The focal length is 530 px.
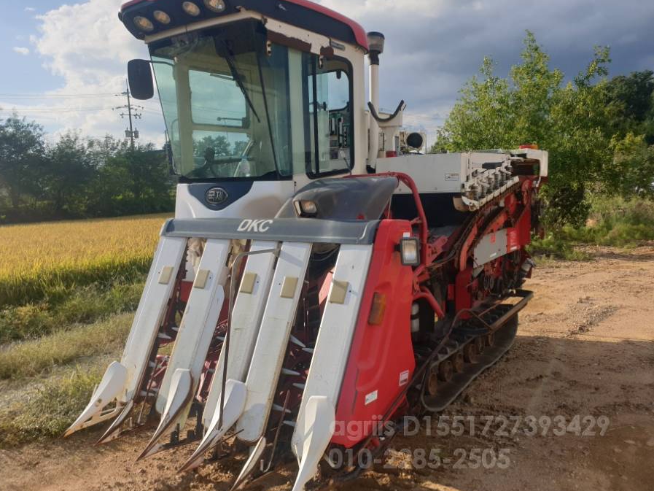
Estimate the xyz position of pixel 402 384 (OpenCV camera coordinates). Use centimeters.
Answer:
(46, 83, 320)

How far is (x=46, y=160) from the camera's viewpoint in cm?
3702

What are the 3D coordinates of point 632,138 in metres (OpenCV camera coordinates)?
(9.78, -3.43, 17.39)

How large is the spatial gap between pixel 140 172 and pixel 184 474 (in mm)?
39785

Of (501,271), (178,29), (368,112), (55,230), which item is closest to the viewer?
(178,29)

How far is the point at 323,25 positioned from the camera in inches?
163

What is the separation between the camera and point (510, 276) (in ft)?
20.5

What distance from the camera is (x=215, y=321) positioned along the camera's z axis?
10.9 feet

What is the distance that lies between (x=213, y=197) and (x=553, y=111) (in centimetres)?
971

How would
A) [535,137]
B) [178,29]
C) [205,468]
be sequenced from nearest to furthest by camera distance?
[205,468] → [178,29] → [535,137]

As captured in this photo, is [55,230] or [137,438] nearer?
[137,438]

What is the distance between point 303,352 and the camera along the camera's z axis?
322 cm

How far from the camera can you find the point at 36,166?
3647cm

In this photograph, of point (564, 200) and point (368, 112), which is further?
point (564, 200)

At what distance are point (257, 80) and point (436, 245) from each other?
181cm

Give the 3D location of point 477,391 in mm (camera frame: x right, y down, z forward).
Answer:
(1301, 1260, 4600)

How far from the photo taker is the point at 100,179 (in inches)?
1490

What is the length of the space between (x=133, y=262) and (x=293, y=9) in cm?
722

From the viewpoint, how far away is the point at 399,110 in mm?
5292

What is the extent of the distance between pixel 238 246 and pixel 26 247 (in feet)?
38.9

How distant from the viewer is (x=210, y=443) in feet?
8.99

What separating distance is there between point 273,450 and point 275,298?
846mm

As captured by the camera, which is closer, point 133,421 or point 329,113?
point 133,421
